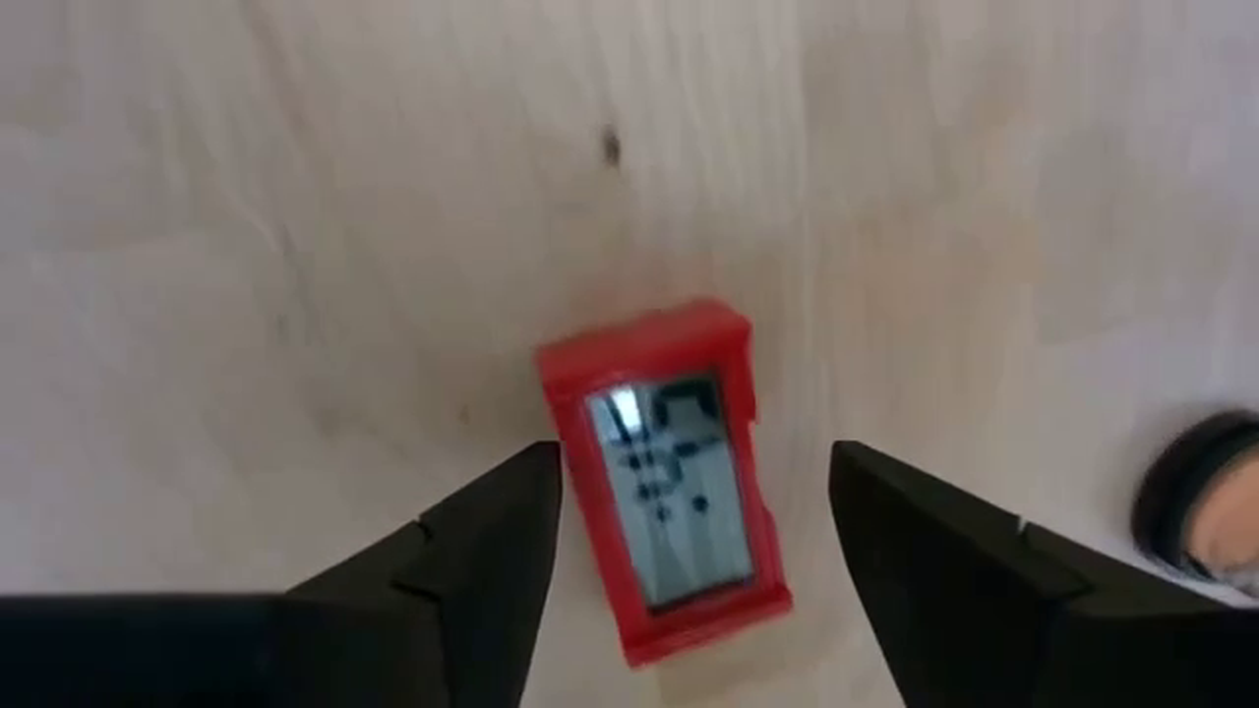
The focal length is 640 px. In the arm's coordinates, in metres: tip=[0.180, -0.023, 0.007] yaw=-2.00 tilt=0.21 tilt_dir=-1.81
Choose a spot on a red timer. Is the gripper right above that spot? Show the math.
Red timer: pixel (650, 376)
Where the gripper would land: (691, 457)
Error right in the image ≈ -0.008 m
Error up in the image ≈ 0.015 m
Image right, in the arm's axes = (cos(yaw), sin(yaw)) = (cos(-2.00), sin(-2.00)) = (-0.416, -0.909)
Image up, in the arm's axes = (-sin(yaw), cos(yaw)) = (0.909, -0.416)
Move = error right × image right + error up × image up = -0.008 × (-0.416, -0.909) + 0.015 × (0.909, -0.416) = (0.017, 0.001) m
Goal = tip + move = (0.180, -0.023) + (0.017, 0.001) = (0.197, -0.022) m
Length of the move = √(0.017² + 0.001²) = 0.017 m
Lined up (within 0.02 m)? 0.017 < 0.02, so yes
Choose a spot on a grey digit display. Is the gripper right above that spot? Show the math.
Grey digit display: pixel (658, 419)
Where the gripper would land: (691, 457)
Error right in the image ≈ -0.006 m
Error up in the image ≈ 0.007 m
Image right, in the arm's axes = (cos(yaw), sin(yaw)) = (cos(-2.00), sin(-2.00)) = (-0.416, -0.909)
Image up, in the arm's axes = (-sin(yaw), cos(yaw)) = (0.909, -0.416)
Move = error right × image right + error up × image up = -0.006 × (-0.416, -0.909) + 0.007 × (0.909, -0.416) = (0.009, 0.003) m
Goal = tip + move = (0.180, -0.023) + (0.009, 0.003) = (0.189, -0.020) m
Length of the move = √(0.009² + 0.003²) = 0.009 m
Lined up (within 0.02 m)? 0.009 < 0.02, so yes
